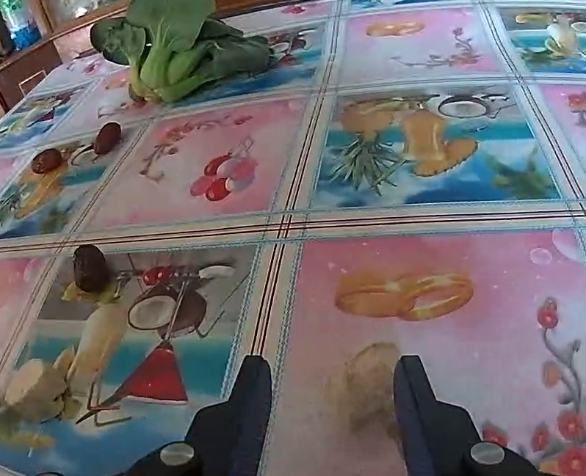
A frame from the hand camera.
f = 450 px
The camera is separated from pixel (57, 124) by 43 centimeters.
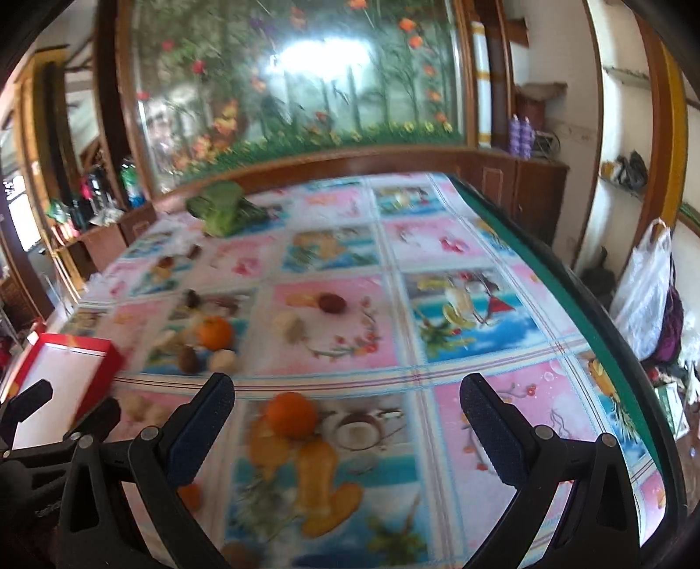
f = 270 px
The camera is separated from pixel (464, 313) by 25 centimeters.
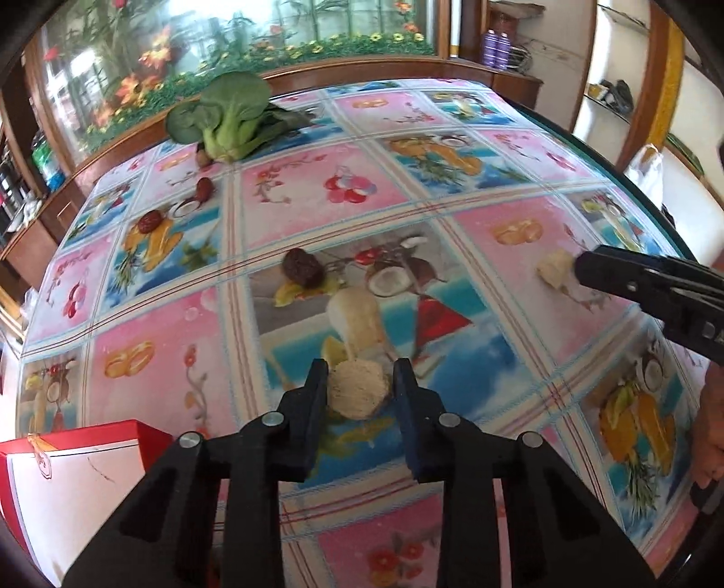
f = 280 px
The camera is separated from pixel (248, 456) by 6 centimeters.
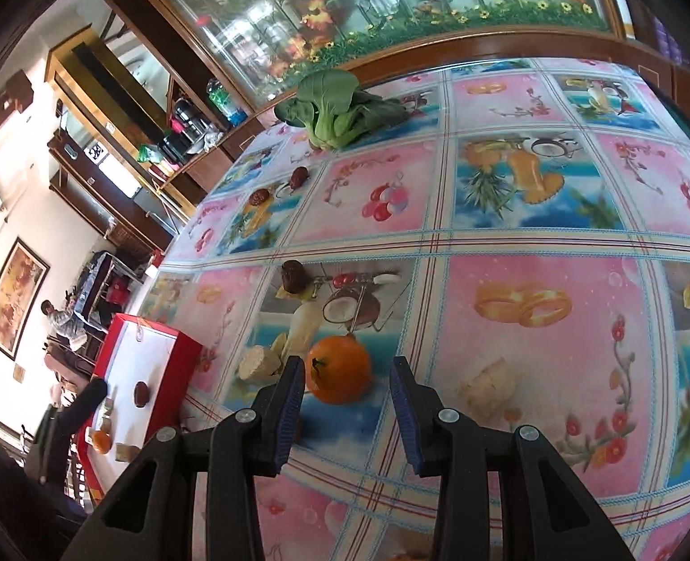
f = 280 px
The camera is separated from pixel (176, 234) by 328 centimeters.
